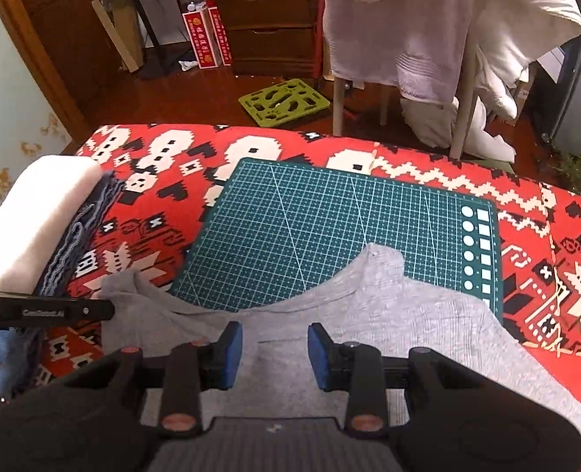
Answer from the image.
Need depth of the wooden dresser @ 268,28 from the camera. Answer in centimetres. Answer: About 126.9 centimetres.
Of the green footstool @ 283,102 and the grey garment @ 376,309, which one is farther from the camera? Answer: The green footstool.
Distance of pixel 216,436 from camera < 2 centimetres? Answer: No.
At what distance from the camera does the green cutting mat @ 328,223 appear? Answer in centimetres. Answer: About 31.0 centimetres.
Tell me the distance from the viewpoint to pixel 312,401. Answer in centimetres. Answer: About 20.6 centimetres.
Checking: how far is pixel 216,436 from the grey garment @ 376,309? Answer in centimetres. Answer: About 21.0 centimetres.
